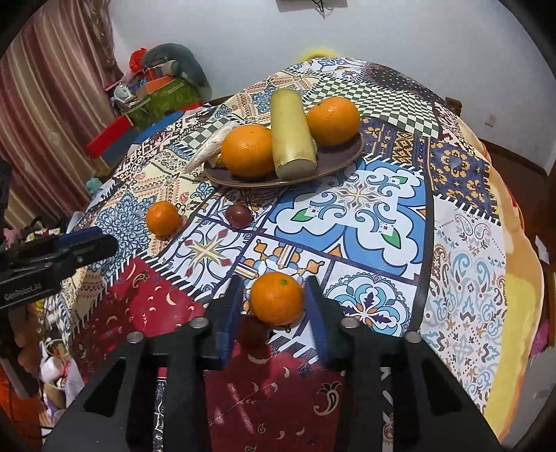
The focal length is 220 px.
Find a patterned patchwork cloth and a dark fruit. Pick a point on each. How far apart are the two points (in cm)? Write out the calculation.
Patterned patchwork cloth: pixel (414, 236), depth: about 14.0 cm
Dark fruit: pixel (238, 215), depth: about 18.7 cm
Gap across the image: about 14.0 cm
Depth gap = 18.7 - 14.0 = 4.7 cm
Straight-line distance = sqrt(gap across the image^2 + depth gap^2) = sqrt(14.0^2 + 4.7^2) = 14.8 cm
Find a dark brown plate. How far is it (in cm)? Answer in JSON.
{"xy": [330, 159], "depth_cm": 21.2}
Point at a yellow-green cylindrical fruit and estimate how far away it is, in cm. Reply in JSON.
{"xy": [294, 150], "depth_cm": 16.2}
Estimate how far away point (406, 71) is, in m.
0.834
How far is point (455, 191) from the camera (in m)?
0.170
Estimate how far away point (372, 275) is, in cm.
13.3
